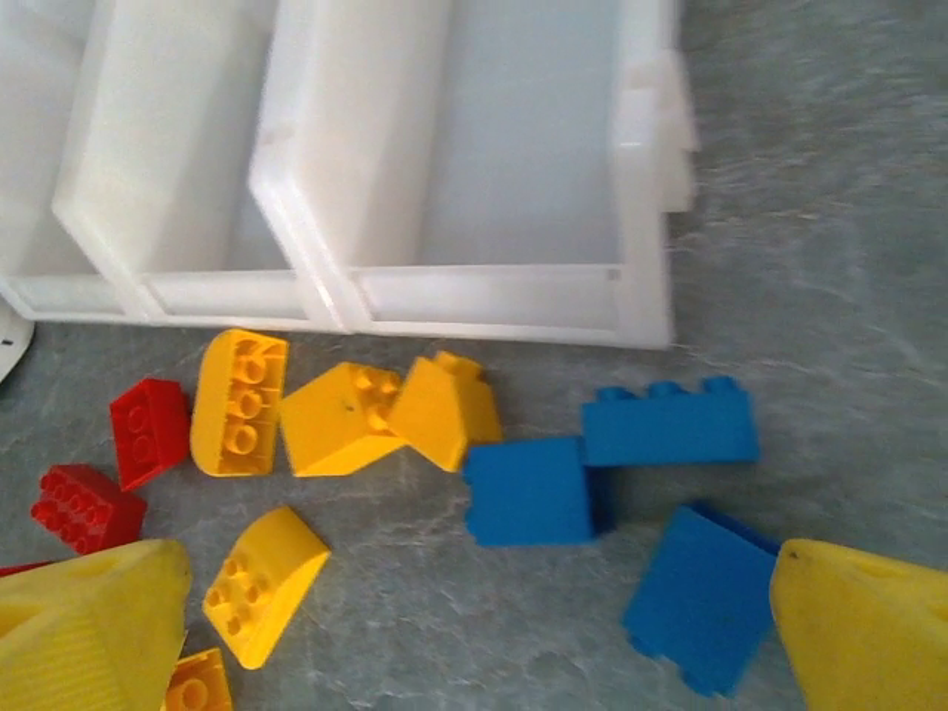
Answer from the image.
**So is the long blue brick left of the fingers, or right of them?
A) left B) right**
B) right

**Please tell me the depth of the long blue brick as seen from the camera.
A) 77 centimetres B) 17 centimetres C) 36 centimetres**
B) 17 centimetres

